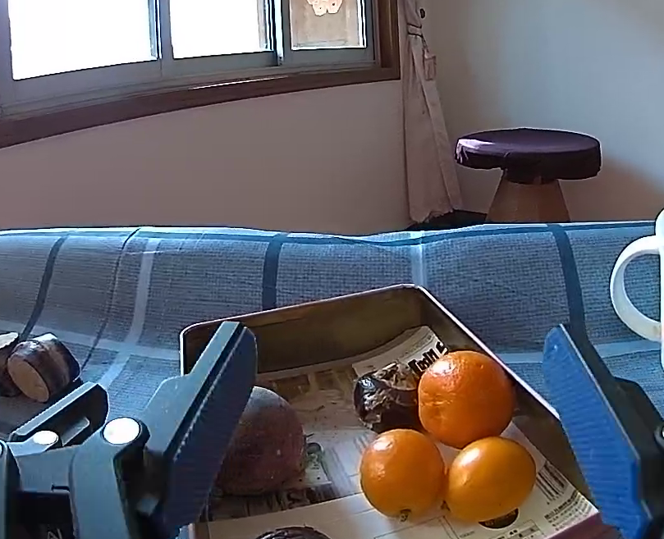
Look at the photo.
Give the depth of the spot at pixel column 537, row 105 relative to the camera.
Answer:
2191 millimetres.
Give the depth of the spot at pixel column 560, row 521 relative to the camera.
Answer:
181 millimetres.
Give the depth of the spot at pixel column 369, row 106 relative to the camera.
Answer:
2125 millimetres.
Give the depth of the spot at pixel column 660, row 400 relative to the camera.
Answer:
239 millimetres.
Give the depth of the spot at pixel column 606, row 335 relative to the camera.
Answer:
296 millimetres.
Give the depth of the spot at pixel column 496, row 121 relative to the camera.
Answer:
2337 millimetres.
